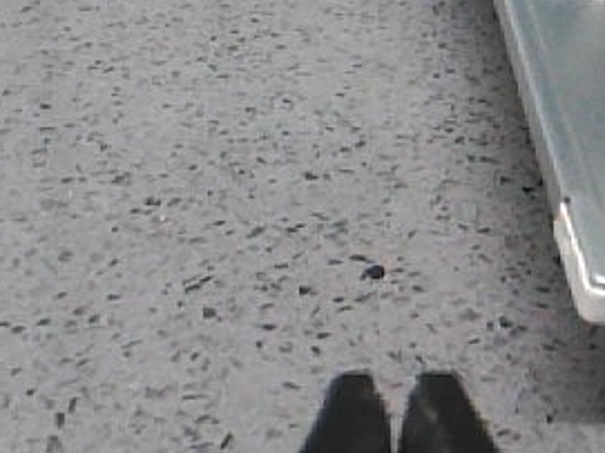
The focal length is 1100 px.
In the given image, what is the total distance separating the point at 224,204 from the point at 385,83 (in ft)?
0.18

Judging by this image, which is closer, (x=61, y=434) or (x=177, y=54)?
(x=61, y=434)

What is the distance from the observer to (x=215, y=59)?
0.26m

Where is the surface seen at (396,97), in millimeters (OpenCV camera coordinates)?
(21, -29, 246)

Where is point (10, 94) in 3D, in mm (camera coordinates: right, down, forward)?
(-64, -29, 248)

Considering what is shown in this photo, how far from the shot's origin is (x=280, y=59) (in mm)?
259

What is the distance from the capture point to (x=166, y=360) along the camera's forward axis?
0.19 m

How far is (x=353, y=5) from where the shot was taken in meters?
0.28

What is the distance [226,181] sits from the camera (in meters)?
0.22

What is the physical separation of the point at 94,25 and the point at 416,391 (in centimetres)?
18.6

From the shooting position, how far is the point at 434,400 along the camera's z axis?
0.10 meters

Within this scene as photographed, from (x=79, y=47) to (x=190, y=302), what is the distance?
9.2 centimetres

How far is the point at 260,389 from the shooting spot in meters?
0.18

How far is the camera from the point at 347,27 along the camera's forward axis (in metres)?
0.27

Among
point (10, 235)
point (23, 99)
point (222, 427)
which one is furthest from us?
point (23, 99)

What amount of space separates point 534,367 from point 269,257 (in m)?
0.05

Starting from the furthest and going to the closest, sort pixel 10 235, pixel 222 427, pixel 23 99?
pixel 23 99 > pixel 10 235 > pixel 222 427

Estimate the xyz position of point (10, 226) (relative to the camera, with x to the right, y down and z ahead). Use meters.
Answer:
(-0.054, 0.000, 0.213)

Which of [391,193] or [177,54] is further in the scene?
[177,54]

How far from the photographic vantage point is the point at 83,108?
24.3 centimetres

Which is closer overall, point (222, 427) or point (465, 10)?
point (222, 427)

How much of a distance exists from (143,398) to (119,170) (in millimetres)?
60
